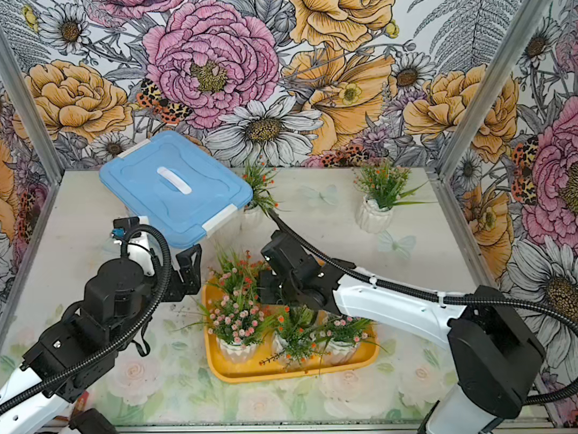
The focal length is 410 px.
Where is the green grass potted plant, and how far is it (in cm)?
(382, 182), 104.8 cm
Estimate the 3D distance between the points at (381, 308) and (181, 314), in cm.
51.6
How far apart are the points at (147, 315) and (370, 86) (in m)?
0.869
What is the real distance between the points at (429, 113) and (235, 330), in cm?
82.0
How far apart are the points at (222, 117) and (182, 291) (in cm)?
65.7
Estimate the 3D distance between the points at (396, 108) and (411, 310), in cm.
75.8
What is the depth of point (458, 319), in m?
0.479
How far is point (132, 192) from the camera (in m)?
0.943
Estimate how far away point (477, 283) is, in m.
1.017
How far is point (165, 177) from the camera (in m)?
0.972
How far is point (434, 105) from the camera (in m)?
1.110
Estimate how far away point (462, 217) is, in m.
1.190
